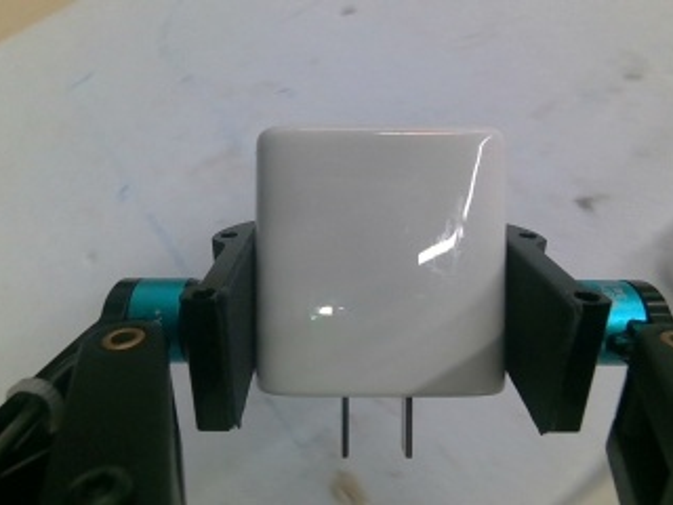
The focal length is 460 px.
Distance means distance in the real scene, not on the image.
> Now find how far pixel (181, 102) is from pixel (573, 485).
24.7 centimetres
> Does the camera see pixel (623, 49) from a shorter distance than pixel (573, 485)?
No
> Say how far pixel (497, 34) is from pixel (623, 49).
6.5 centimetres
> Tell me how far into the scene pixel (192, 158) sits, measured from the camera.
22.2 centimetres
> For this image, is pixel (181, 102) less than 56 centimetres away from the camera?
Yes
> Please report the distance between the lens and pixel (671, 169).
21.8 centimetres
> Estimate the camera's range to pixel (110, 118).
22.8 centimetres
